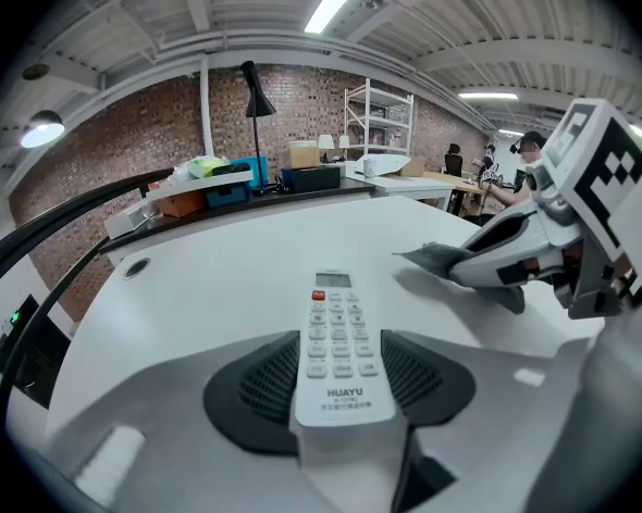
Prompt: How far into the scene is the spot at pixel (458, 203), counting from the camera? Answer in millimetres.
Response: 1310 millimetres

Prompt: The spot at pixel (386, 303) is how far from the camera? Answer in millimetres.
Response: 145 millimetres

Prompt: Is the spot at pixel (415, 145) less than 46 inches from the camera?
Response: No

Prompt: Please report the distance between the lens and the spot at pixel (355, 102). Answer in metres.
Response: 2.07 metres

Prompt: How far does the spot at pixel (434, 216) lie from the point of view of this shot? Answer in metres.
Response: 0.33 metres

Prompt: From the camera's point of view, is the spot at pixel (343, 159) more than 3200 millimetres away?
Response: No

